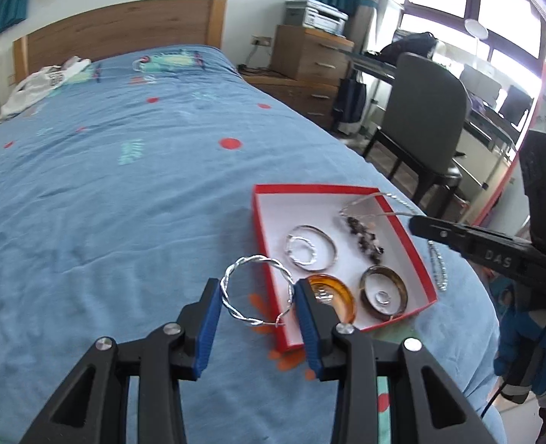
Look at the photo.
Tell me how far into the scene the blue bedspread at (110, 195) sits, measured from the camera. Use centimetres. approx. 28.6 centimetres
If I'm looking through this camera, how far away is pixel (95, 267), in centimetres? approx. 20.6 centimetres
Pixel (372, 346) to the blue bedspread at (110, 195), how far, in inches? approx. 14.2 inches
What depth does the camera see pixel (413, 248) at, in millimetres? approx. 278 millimetres
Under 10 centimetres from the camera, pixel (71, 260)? nope
